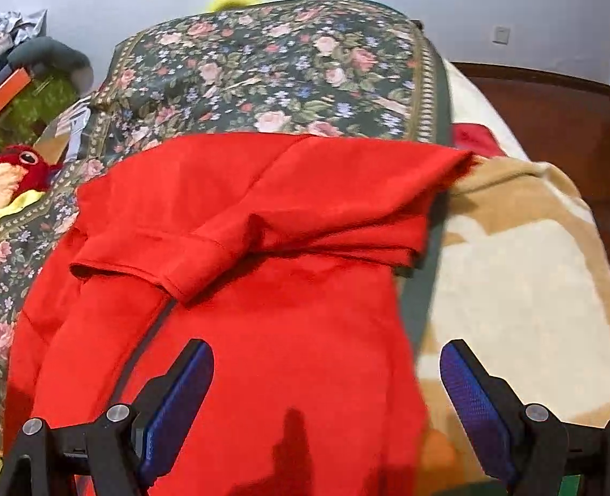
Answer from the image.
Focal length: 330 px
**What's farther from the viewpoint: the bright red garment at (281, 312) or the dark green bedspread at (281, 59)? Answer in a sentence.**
The dark green bedspread is further.

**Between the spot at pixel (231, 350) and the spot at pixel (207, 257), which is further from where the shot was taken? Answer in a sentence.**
The spot at pixel (207, 257) is further.

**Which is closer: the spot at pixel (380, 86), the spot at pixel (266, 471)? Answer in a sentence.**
The spot at pixel (266, 471) is nearer.

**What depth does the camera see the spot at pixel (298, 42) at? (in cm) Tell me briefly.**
51.2 cm, roughly.

